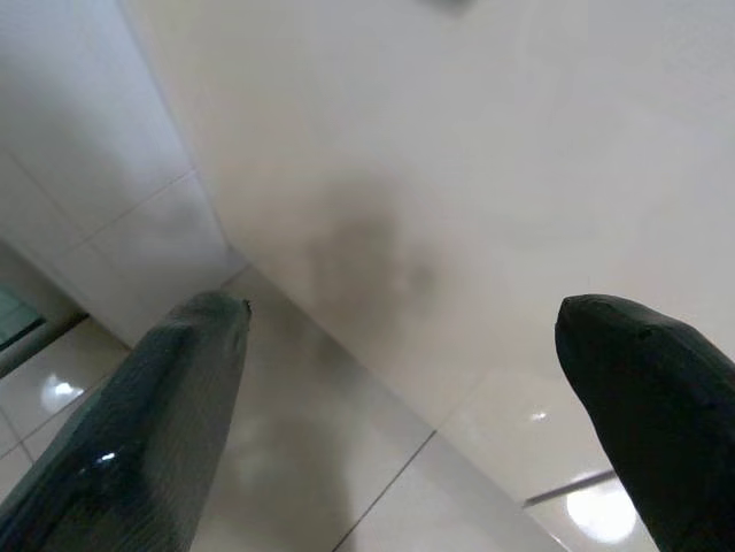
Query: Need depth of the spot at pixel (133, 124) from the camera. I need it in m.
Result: ~0.599 m
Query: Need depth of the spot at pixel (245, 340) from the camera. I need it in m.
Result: ~0.100 m
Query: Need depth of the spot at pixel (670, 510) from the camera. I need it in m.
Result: ~0.070 m
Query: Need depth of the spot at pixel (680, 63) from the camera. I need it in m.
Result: ~0.170 m
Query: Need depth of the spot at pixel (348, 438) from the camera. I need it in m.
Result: ~0.795 m
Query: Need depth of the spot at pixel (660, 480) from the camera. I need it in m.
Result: ~0.071 m
